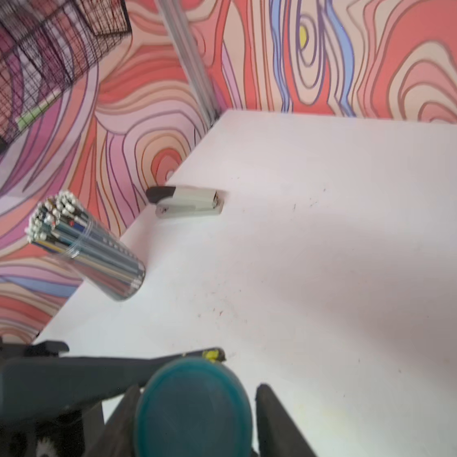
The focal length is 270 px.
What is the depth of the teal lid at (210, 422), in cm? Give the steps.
Actual size ~ 3.3 cm
Endpoints: (135, 422), (252, 422)
Size in the image = 252 - 135 = 117 px
Depth = focal length * actual size / size in the image = 270 * 3.3 / 117 = 7.6 cm
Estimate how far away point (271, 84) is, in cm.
56.4
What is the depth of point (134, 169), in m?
0.651
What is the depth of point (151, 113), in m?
0.632
